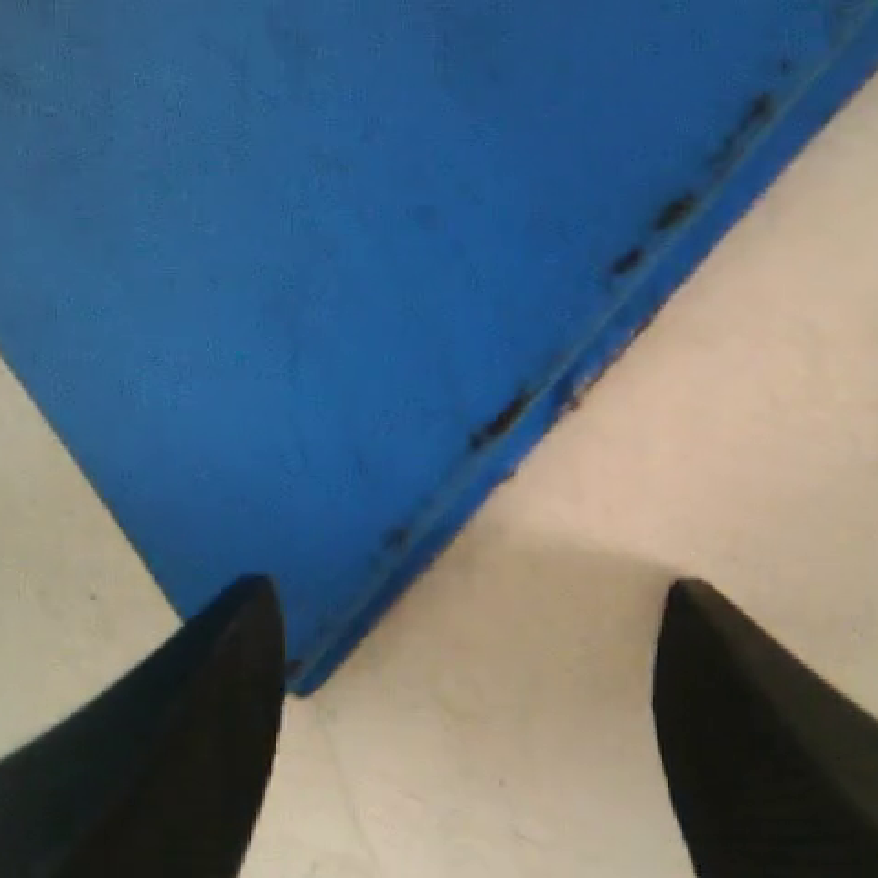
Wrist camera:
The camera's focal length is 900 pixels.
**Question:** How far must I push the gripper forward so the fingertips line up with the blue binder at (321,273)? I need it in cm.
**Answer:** The blue binder at (321,273) is 3.5 centimetres ahead.

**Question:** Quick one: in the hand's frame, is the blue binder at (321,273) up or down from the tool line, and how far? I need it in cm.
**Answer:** Go 4.2 centimetres up.

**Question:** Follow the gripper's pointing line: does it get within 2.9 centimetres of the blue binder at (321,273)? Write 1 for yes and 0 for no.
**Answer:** 0

